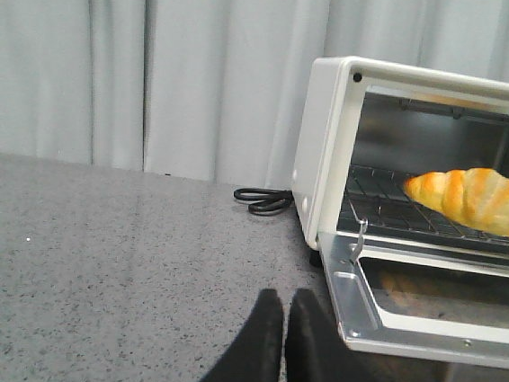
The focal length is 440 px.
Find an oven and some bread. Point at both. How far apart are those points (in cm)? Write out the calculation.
Oven: pixel (426, 287), depth ≈ 43.7 cm
Bread: pixel (478, 199), depth ≈ 38.5 cm
Difference across the image ≈ 9.2 cm
Depth difference = 43.7 - 38.5 = 5.2 cm
Distance = sqrt(difference across the image^2 + depth difference^2) = sqrt(9.2^2 + 5.2^2) = 10.6 cm
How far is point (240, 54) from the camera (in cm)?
64.2
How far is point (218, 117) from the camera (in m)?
0.67
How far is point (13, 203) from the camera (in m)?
0.48
